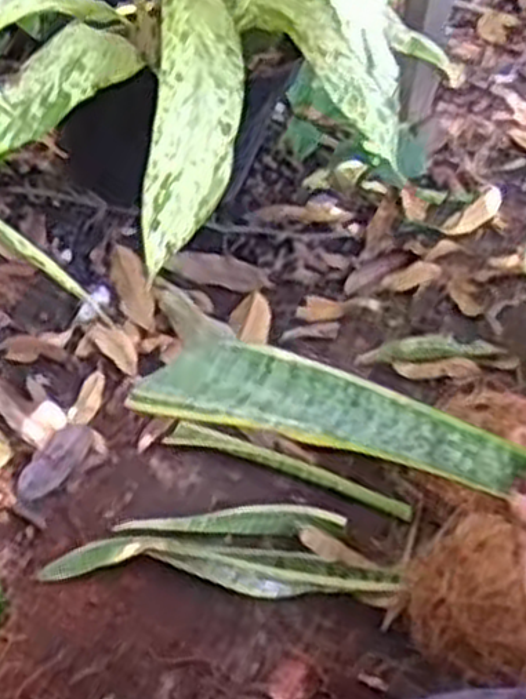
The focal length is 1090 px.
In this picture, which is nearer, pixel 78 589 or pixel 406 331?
pixel 78 589

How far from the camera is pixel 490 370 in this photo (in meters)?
1.119

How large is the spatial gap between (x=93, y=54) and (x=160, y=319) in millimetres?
299

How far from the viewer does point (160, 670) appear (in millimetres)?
853

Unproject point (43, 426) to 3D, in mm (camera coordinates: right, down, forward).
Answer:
(-207, 73, 1027)

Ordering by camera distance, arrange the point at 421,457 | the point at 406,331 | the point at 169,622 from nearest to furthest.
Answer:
1. the point at 421,457
2. the point at 169,622
3. the point at 406,331

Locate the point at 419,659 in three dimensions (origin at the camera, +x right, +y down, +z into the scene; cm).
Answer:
(11.1, 22.4, 85.0)

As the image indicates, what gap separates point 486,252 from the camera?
125.9cm

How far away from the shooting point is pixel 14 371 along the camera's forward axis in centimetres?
105.4

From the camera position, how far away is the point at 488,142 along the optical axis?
1424 mm

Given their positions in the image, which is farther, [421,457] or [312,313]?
[312,313]

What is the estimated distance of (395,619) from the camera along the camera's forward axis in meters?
0.850

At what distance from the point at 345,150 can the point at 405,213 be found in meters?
0.104

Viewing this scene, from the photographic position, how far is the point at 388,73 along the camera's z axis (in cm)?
85.5

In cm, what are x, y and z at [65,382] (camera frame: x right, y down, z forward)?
(-19.2, 3.2, 105.8)

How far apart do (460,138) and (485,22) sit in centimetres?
34.0

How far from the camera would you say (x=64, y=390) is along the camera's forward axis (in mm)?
1049

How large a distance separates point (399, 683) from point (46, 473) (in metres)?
0.357

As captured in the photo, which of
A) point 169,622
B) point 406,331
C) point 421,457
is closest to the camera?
point 421,457

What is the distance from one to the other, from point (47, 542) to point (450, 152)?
732 millimetres

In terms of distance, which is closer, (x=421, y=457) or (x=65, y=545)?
(x=421, y=457)

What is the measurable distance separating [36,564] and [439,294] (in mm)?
527

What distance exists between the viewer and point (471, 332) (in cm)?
115.6
